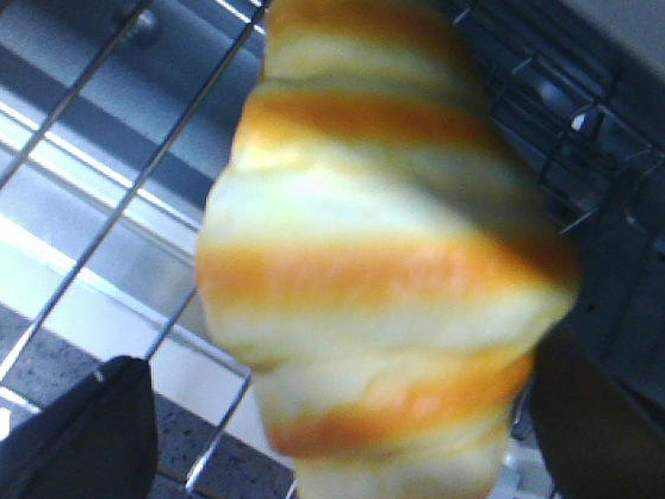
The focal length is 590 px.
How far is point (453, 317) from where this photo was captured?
3.94 inches

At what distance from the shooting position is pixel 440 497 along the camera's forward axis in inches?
4.36

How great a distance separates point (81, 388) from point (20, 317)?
10.4 cm

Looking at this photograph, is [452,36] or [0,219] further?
[0,219]

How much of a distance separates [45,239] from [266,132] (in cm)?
8.5

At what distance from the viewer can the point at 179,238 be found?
173 mm

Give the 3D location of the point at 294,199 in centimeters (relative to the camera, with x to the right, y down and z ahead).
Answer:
(-0.7, -0.9, 10.3)

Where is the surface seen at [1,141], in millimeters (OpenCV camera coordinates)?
(-90, -30, 160)

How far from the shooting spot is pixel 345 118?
4.11 inches

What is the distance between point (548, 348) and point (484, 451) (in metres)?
0.023

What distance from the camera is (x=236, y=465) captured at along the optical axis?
20.3 cm

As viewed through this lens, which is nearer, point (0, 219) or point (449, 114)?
point (449, 114)

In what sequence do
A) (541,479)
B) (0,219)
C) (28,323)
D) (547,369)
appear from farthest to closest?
(541,479) > (28,323) > (0,219) > (547,369)

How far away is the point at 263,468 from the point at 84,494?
0.124 m

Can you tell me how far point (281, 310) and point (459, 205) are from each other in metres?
0.036

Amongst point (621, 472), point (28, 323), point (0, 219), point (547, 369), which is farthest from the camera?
point (28, 323)

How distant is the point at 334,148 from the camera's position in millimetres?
103

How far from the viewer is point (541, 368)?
4.38 inches

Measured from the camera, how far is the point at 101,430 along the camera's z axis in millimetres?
95

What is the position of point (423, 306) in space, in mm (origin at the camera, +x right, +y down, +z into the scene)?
(15, 10, 100)

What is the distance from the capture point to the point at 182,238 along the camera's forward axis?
173 millimetres

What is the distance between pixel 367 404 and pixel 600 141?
179 millimetres

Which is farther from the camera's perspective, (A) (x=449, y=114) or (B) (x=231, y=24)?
(B) (x=231, y=24)
